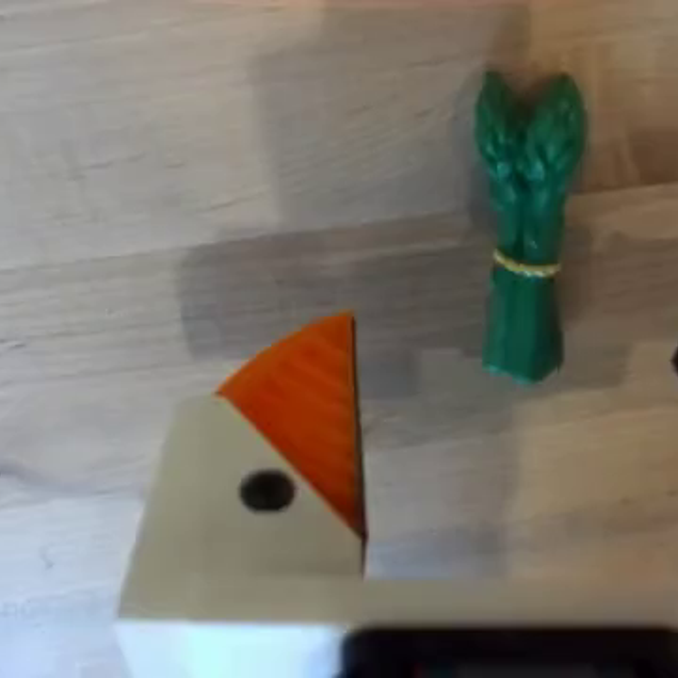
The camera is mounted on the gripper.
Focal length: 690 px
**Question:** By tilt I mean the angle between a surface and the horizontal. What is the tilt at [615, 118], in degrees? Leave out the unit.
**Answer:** 0

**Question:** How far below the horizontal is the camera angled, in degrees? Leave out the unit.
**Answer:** 68

